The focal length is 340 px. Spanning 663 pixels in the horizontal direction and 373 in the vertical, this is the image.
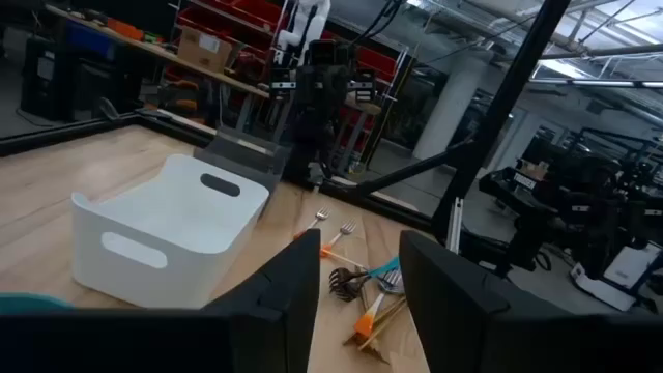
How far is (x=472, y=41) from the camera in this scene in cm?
447.3

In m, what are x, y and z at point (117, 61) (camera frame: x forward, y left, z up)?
(2.813, 1.833, 1.088)

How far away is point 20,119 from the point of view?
8.237 feet

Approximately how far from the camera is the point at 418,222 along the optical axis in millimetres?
831

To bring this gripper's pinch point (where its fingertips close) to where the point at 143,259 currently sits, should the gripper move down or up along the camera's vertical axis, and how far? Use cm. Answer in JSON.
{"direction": "down", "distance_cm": 4.1}

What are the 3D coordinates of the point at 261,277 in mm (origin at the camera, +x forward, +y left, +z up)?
(71, 15, -19)

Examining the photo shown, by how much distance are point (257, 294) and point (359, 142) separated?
412.6 centimetres

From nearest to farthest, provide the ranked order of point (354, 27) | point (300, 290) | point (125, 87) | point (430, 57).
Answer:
point (300, 290), point (125, 87), point (354, 27), point (430, 57)

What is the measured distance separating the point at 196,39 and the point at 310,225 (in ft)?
8.67

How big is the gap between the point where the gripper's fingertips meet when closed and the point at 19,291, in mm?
320

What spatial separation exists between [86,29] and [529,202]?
349.6 centimetres

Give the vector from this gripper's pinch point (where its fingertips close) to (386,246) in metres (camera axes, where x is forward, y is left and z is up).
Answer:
(0.541, -0.093, -0.089)

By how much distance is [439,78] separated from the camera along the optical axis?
4.54m

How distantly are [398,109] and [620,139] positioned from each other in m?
2.87

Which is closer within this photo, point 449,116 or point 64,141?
point 64,141

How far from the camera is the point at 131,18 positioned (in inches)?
123.87

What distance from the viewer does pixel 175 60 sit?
2655mm

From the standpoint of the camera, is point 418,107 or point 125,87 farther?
point 418,107

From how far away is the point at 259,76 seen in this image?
3.07 metres

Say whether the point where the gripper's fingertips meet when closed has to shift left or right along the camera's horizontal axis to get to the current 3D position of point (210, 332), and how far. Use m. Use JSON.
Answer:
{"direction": "left", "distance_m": 0.023}

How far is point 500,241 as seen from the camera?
88.9 centimetres

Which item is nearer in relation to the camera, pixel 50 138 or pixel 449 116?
pixel 50 138

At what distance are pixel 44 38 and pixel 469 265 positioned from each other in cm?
371.6

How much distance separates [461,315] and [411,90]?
15.787 ft

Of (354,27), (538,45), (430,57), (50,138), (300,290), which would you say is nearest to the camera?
(300,290)

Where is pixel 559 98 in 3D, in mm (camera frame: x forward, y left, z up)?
(4411, -3003, 1210)

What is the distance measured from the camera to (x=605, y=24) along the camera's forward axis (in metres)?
3.78
